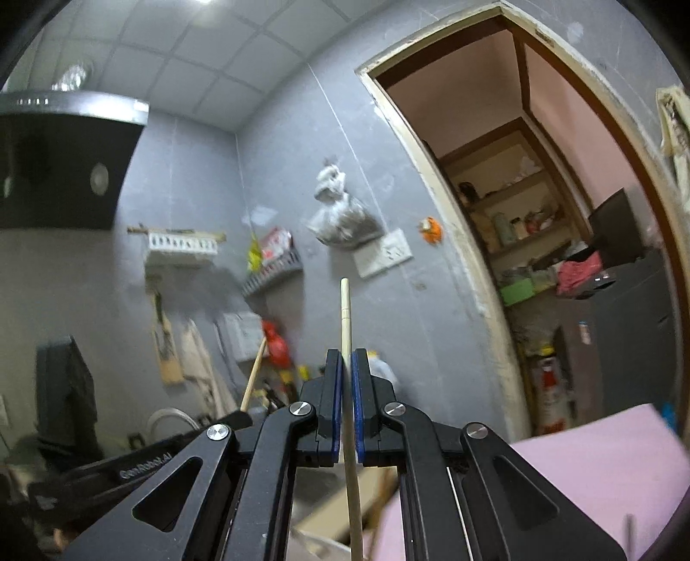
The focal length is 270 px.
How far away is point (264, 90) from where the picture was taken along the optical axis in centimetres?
105.9

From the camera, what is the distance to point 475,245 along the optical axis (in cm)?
64.3

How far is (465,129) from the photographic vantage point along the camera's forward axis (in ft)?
5.396

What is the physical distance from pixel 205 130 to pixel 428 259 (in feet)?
4.247

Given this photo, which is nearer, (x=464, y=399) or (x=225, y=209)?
(x=464, y=399)

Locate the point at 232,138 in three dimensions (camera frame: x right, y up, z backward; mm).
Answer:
(-626, 856, -1248)

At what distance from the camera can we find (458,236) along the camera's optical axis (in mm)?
642

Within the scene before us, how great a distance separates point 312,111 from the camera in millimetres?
923

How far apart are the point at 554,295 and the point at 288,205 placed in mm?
1769

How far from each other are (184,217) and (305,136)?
22.83 inches

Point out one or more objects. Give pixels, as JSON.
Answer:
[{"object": "pink table", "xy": [603, 466]}, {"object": "paler chopstick", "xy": [345, 315]}]

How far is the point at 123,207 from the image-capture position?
0.668m

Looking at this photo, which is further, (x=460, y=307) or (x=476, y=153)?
(x=476, y=153)

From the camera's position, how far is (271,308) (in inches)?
41.29

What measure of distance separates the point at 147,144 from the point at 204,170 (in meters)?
0.324

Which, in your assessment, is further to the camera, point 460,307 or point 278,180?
point 278,180

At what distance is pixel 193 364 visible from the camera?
2.283 ft

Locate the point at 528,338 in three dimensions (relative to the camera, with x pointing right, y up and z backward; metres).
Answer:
(1.325, -0.353, -1.521)
